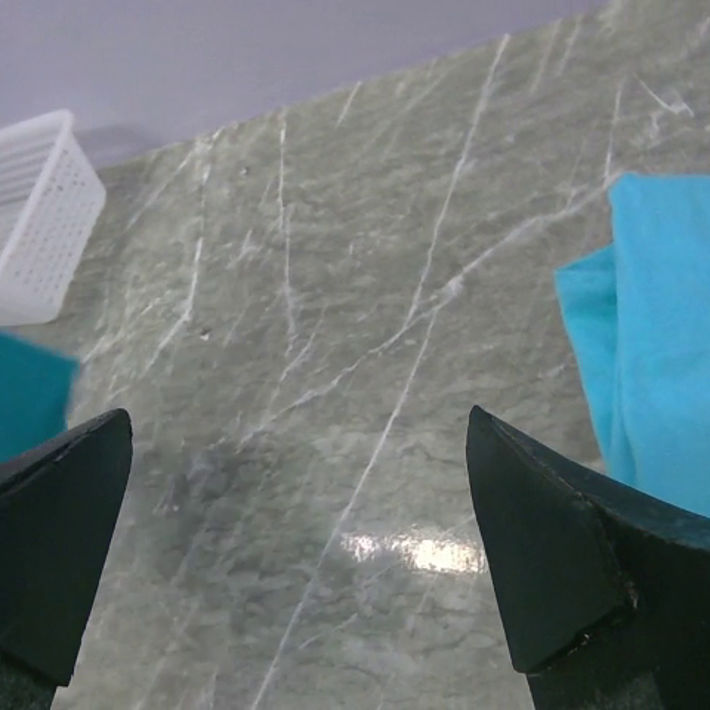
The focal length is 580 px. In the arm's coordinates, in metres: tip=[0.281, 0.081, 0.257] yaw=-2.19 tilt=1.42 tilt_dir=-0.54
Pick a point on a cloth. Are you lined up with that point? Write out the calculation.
Cloth: at (667, 309)
Where the gripper would land if lowered vertically: (509, 574)
Offset right in the picture ≈ 0.107 m
Offset up in the picture ≈ 0.091 m
Picture right, in the arm's axes = (cos(yaw), sin(yaw)) = (cos(-2.19), sin(-2.19)) = (-0.580, -0.814)
Picture up, in the arm's axes = (-sin(yaw), cos(yaw)) = (0.814, -0.580)
Move = offset right × picture right + offset up × picture up = 0.107 × (-0.580, -0.814) + 0.091 × (0.814, -0.580) = (0.012, -0.140) m
Target = tip + move = (0.281, 0.081) + (0.012, -0.140) = (0.293, -0.059) m
Distance to move = √(0.012² + (-0.140)²) = 0.141 m
Lined up (within 0.02 m)? 0.141 ≥ 0.02, so no
